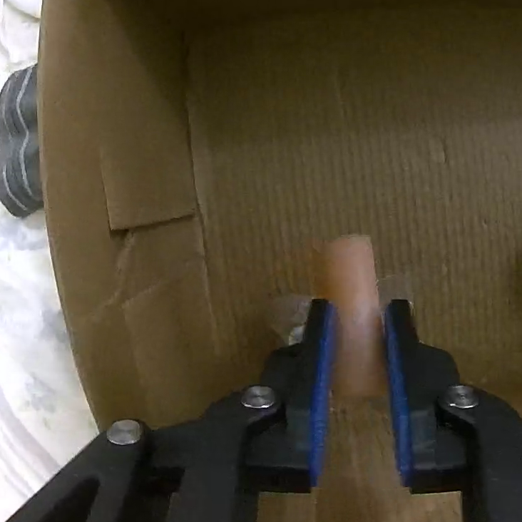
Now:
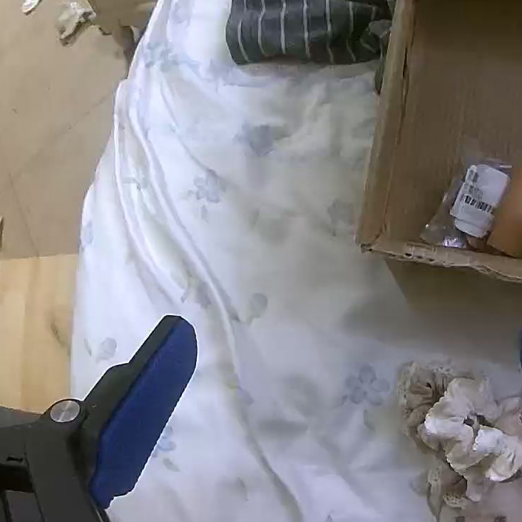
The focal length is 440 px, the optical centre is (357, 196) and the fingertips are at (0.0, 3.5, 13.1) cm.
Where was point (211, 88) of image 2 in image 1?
[3, 259]
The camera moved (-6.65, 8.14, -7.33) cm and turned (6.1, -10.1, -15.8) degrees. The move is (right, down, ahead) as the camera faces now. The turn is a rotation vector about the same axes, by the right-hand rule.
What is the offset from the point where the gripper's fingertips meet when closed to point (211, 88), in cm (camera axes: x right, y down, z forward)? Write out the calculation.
Match in image 1: (3, 259)
Lens distortion: large, but it has little effect on this depth
Corrected for the turn = (3, 259) rotated by (-6.1, 10.1, 15.8) degrees = (104, 218)
Disparity in y = 218 − 88 = 130 px
Pixels from centre = 218 − 196 = 22 px
Depth = (focal length × move down − pixels from centre × move ahead) ÷ disparity = (440 × 8.14 − 22 × (-7.33)) ÷ 130 = (3581.6 − (-161.26)) ÷ 130 = 3742.86 ÷ 130 = 28.8 cm
Right of the camera ≈ -10.2 cm
Down from the camera ≈ -7.6 cm
From the fingertips = (right, down, depth) − fingertips = (-10.2, -7.6, 28.8) − (0.0, 3.5, 13.1) = (-10.2, -11.1, 15.7) cm
Is that point where the fingertips would close? no
